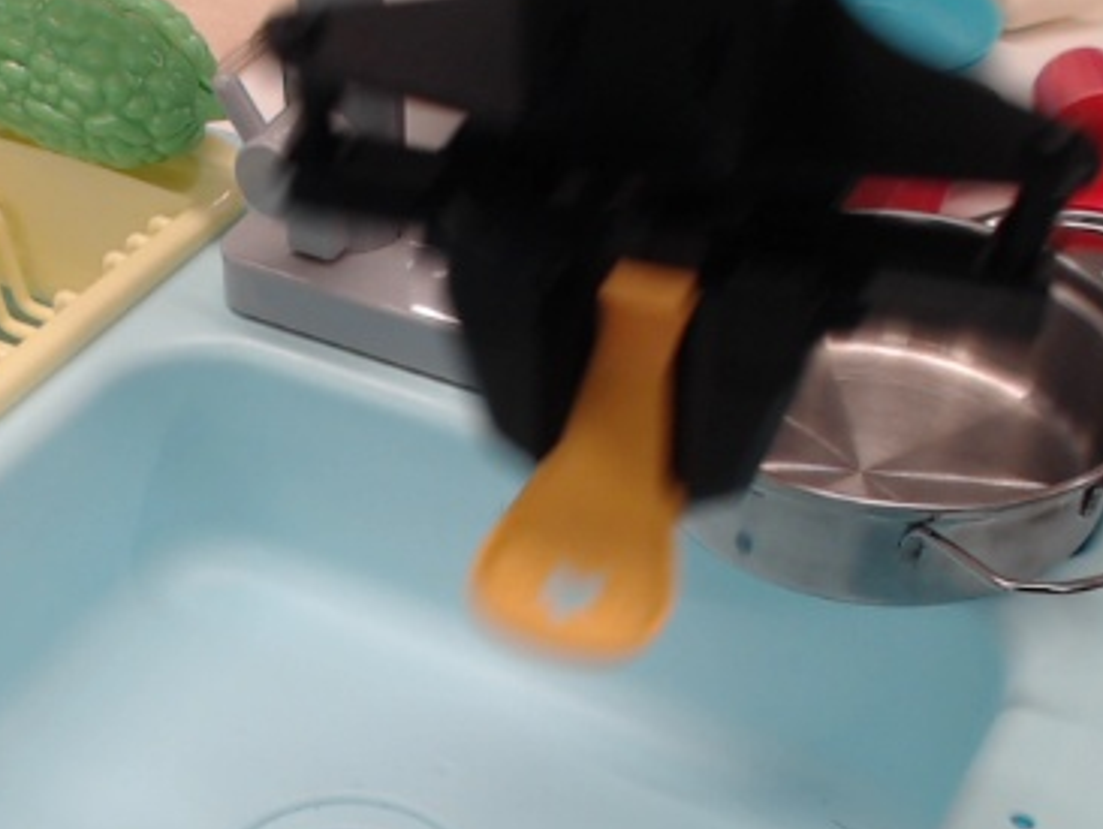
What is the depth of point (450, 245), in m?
0.241
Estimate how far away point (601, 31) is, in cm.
20.8
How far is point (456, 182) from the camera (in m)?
0.240
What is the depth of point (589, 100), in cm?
21.7
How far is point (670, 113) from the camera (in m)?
0.214
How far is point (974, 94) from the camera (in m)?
0.219
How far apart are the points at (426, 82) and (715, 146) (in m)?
0.038
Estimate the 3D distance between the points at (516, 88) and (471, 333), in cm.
3.7
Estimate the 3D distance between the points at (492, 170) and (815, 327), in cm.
4.6
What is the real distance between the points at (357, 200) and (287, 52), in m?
0.025
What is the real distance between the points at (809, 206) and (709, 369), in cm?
2.5
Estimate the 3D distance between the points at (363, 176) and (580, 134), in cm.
3.8
